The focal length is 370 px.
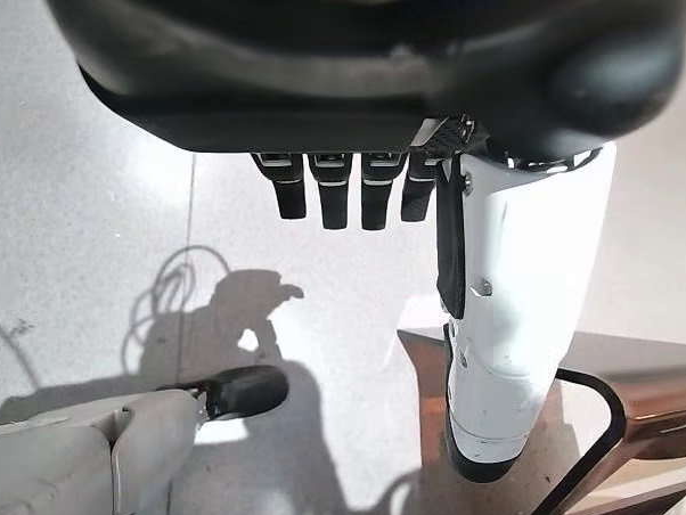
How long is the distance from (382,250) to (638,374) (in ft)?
1.170

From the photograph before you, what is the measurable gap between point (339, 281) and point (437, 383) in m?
0.203

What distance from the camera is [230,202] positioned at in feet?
1.804

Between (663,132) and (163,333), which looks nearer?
(163,333)

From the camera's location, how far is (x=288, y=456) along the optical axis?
0.467 meters

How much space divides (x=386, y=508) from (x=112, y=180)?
565mm

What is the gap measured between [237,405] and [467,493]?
32.7 centimetres

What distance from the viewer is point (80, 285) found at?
18.84 inches

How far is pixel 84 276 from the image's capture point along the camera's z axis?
48.3 centimetres

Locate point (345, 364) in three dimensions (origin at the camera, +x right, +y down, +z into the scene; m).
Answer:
(0.004, 0.147, 0.516)

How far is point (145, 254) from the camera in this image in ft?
1.656

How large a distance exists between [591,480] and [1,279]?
646 mm

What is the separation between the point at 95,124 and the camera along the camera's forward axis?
0.537 metres

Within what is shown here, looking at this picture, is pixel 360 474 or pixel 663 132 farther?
pixel 663 132

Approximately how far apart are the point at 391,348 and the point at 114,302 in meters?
0.369

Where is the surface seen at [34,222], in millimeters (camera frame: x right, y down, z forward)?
(-392, -45, 487)

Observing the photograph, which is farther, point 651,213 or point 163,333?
point 651,213

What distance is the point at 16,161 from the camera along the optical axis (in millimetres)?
501

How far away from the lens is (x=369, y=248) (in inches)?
22.66

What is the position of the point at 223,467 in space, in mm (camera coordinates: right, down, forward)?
(-140, 248, 450)

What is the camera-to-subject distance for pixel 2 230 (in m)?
0.477
